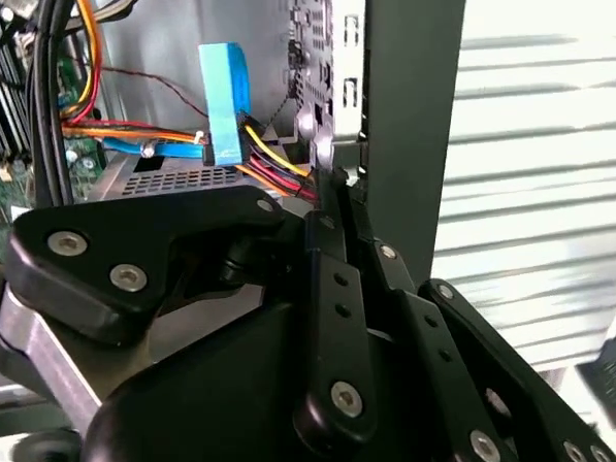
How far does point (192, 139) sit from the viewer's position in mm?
250

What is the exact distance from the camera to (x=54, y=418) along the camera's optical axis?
19.9 centimetres

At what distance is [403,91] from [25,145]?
26.3 centimetres

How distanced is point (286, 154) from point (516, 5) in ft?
0.75

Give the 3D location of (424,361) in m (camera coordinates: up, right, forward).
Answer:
(-0.026, 0.023, 0.081)

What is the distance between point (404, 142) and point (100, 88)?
23.9 centimetres

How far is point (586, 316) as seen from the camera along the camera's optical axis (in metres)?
0.52

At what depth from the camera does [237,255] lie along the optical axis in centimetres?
10.6

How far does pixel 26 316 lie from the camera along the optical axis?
0.07 m

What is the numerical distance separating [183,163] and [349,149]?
11.4 cm

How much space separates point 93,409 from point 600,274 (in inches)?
22.73

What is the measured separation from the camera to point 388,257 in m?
0.12

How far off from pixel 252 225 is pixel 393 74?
0.297 feet

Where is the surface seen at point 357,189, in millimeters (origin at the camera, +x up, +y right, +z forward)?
(16, 19, 158)

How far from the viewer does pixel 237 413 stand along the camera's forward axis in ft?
0.20

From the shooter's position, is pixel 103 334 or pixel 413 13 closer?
pixel 103 334

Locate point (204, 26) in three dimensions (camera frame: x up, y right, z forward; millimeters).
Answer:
(146, -73, 286)

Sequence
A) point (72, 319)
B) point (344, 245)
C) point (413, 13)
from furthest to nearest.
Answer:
1. point (413, 13)
2. point (344, 245)
3. point (72, 319)

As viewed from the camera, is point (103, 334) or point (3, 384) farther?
point (3, 384)

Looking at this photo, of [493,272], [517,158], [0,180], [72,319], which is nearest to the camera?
[72,319]

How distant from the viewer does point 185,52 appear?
11.47 inches

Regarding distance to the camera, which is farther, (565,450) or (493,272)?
(493,272)

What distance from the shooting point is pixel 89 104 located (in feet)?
0.72
